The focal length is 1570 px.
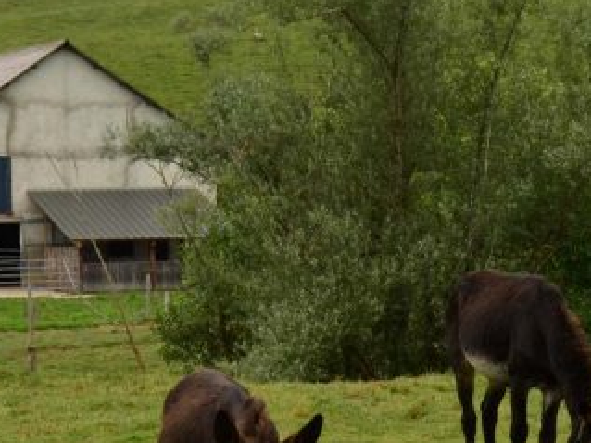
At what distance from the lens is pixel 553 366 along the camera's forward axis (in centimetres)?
1464

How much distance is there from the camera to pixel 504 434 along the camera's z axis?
1807 cm

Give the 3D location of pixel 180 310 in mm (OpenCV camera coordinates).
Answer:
(-2232, 1729, 30381)

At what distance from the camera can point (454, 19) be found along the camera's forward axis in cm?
2756

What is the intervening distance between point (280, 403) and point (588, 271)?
10.1 m

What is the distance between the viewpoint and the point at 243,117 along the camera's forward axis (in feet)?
91.4

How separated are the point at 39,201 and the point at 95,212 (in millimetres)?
2007

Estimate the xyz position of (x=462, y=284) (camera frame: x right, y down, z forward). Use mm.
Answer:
(1765, 667, 16551)

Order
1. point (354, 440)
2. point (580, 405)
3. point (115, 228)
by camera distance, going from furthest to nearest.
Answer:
point (115, 228) > point (354, 440) > point (580, 405)

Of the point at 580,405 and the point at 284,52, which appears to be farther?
the point at 284,52

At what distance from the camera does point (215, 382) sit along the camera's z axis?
10.1 metres

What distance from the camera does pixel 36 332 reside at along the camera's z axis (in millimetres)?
38928

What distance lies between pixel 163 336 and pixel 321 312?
5.29m

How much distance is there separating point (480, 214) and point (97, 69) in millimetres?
32643

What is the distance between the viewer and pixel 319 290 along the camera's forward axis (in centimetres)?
2616

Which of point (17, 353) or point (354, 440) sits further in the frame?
point (17, 353)

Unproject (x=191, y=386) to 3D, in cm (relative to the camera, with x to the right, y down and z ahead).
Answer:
(-68, 109, 1029)

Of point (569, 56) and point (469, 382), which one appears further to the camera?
point (569, 56)

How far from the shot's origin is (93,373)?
28861mm

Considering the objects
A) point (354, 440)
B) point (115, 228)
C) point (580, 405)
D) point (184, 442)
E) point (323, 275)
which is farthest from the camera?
point (115, 228)

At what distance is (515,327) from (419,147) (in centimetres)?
1263

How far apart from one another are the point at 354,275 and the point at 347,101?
11.4 ft

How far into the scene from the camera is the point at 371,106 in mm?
27421
